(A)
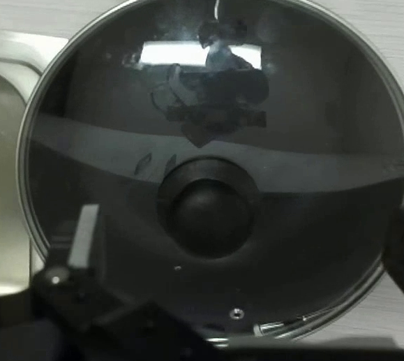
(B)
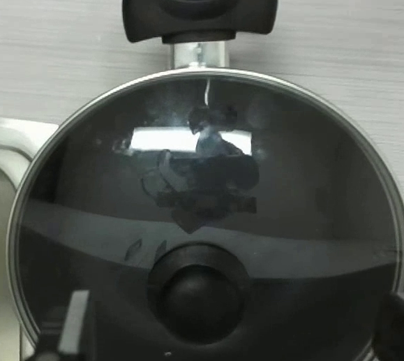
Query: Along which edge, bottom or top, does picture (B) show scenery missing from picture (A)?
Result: top
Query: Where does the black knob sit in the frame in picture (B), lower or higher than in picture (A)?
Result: lower
